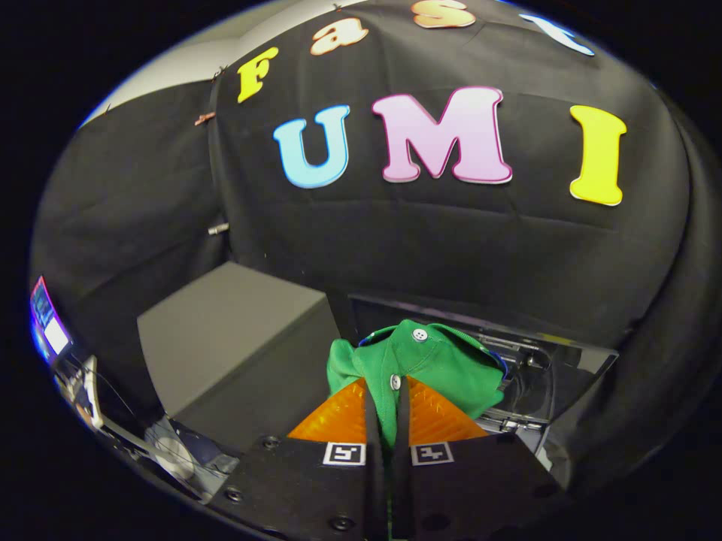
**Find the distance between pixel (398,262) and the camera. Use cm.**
81.9 cm

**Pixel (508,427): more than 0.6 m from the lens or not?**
no

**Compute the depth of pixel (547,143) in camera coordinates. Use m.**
0.371 m

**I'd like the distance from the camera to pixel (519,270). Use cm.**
61.0 cm

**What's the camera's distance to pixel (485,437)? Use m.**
0.059 m

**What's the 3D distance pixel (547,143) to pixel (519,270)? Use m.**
0.439 m

